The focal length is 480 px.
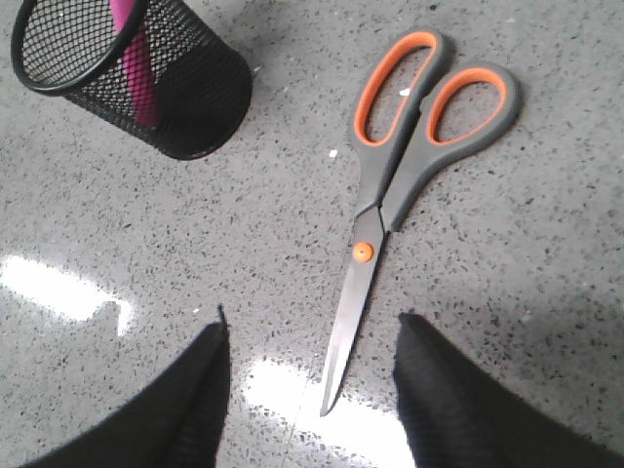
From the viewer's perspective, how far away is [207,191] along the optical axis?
29.6 cm

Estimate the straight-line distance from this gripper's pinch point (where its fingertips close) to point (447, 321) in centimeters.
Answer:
11.8

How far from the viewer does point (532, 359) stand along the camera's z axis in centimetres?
20.0

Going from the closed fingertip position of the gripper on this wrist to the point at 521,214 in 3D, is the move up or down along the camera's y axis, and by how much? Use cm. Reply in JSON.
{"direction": "up", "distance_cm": 3.6}

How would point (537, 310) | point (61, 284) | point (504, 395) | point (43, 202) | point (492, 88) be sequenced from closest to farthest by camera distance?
point (504, 395) < point (537, 310) < point (492, 88) < point (61, 284) < point (43, 202)

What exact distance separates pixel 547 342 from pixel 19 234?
0.357m

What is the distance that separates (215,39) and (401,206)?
15.0 centimetres

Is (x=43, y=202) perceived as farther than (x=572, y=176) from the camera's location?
Yes

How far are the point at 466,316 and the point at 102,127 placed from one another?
0.286m

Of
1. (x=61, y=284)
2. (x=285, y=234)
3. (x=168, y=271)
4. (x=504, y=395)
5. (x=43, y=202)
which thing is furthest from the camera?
(x=43, y=202)

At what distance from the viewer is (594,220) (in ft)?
0.671

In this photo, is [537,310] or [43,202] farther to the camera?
[43,202]

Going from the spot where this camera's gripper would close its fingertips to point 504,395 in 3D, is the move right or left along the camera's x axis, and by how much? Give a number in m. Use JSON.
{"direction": "right", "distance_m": 0.030}

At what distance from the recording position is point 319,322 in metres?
0.243

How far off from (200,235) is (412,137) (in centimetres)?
13.8

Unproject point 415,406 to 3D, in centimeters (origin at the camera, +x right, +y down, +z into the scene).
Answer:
(2.0, 3.7, 9.8)

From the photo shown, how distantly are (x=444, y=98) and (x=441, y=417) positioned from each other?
0.187 meters

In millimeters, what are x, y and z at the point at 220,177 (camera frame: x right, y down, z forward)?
(-58, -28, 294)

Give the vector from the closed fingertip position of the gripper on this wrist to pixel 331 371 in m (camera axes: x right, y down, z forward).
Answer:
(0.007, 0.039, 0.113)

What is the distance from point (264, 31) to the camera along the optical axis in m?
0.313

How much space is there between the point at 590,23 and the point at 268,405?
0.793 feet

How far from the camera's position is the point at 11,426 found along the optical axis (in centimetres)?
31.1

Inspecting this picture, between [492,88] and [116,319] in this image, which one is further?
[116,319]

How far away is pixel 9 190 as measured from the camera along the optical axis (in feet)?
1.239

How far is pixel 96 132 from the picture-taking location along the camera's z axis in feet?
1.163

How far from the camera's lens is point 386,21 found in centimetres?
27.5

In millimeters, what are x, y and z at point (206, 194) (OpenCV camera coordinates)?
(-68, -18, 296)
